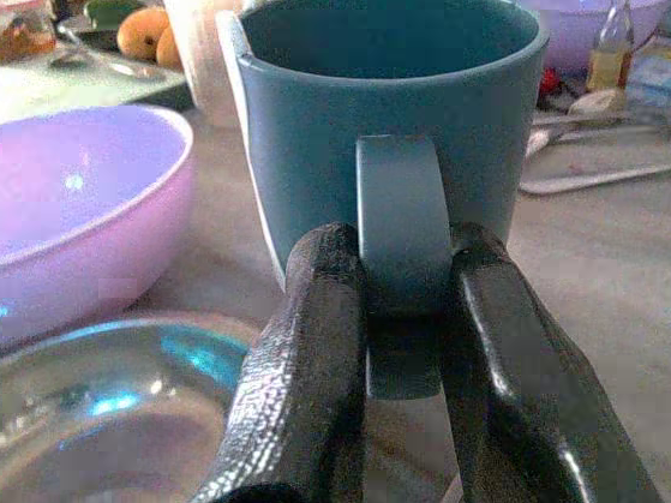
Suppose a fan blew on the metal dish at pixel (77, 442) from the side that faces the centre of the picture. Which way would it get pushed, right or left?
left
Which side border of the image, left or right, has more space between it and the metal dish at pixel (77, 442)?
right
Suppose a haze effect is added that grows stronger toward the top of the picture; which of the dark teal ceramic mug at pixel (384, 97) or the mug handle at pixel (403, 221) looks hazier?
the dark teal ceramic mug
